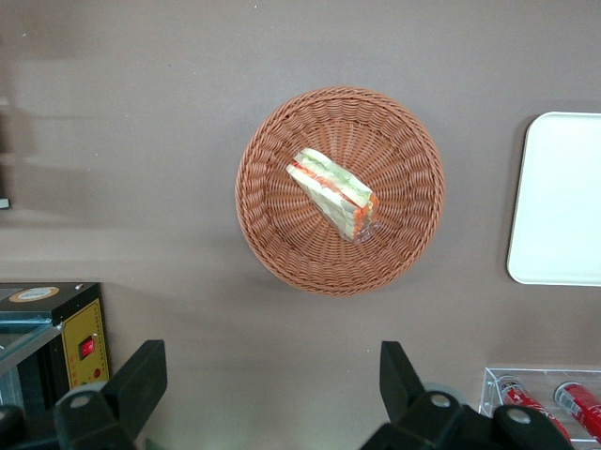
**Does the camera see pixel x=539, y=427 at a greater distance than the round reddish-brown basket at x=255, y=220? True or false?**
False

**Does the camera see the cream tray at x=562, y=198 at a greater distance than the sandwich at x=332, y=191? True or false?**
True

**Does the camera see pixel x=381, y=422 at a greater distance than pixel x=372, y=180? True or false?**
True

